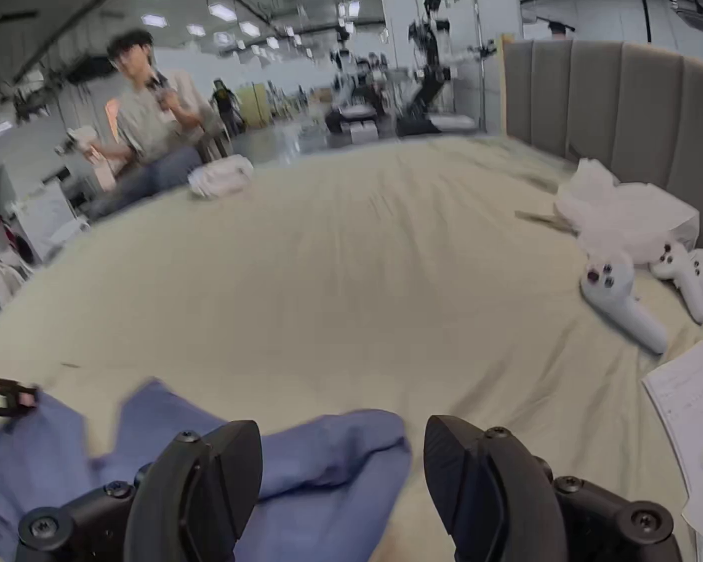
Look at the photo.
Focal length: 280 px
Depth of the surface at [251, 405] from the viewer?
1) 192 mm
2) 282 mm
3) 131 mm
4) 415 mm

1

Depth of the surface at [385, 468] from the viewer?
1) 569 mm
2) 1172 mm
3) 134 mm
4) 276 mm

3

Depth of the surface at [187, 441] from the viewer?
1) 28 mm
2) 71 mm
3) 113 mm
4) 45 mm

2

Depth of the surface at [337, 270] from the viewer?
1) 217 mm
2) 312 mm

2

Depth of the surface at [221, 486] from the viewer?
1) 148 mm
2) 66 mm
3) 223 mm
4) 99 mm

2

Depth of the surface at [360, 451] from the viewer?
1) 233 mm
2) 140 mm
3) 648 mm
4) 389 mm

2

